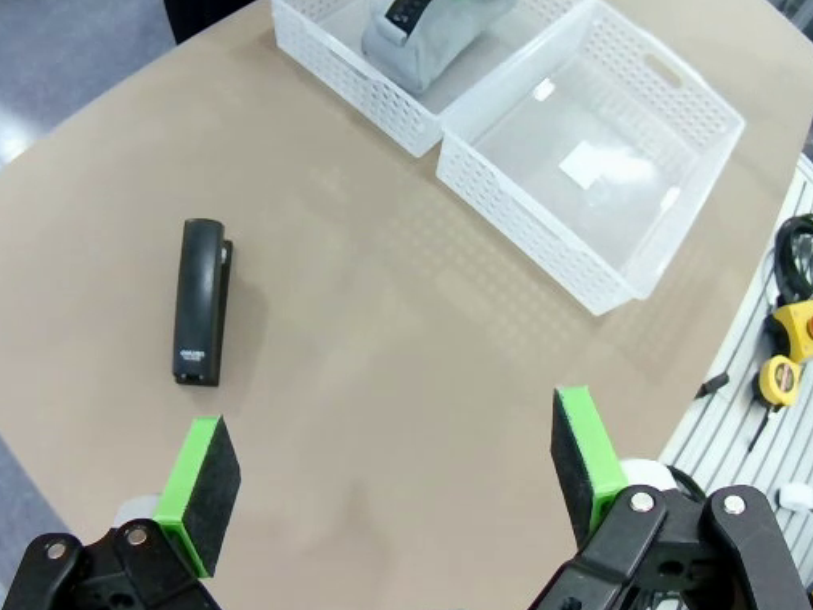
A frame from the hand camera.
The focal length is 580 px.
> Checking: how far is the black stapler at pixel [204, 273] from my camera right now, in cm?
40.1 centimetres.
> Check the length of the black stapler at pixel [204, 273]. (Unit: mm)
118 millimetres.
